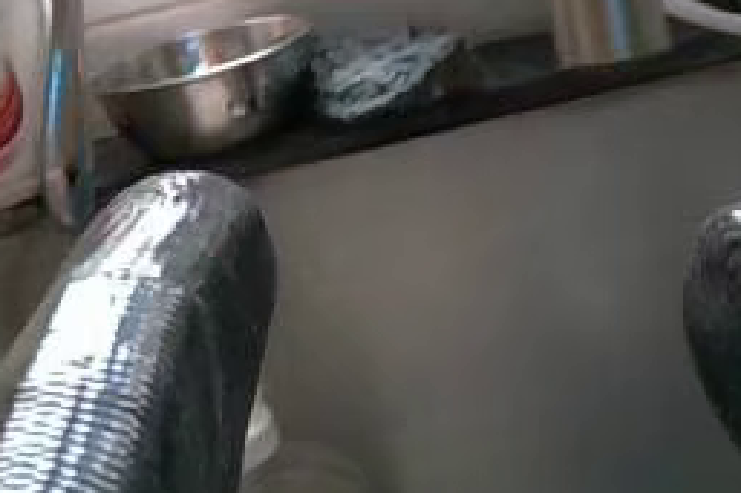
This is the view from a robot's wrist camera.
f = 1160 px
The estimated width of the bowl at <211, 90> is 76 millimetres.
